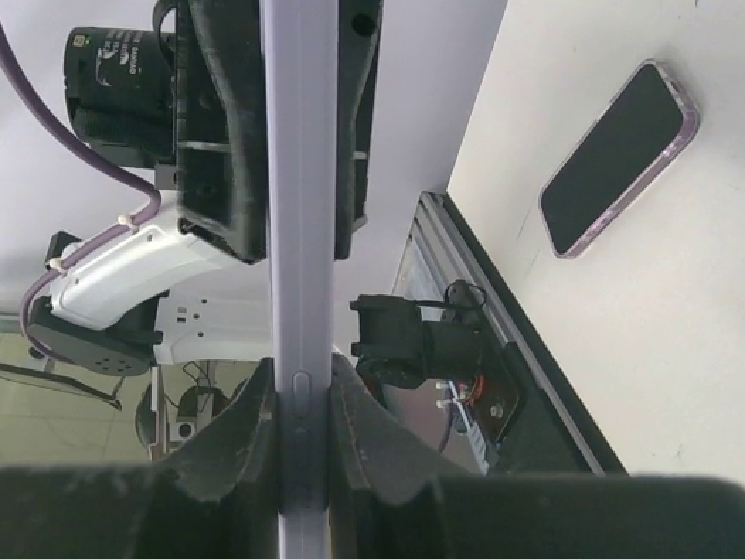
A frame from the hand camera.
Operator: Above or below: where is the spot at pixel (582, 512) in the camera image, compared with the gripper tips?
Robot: Below
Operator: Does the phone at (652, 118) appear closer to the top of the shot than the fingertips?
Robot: Yes
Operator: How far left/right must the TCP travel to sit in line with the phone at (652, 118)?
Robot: Right: 23.0 centimeters
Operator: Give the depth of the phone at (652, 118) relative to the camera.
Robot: 36.8 centimeters
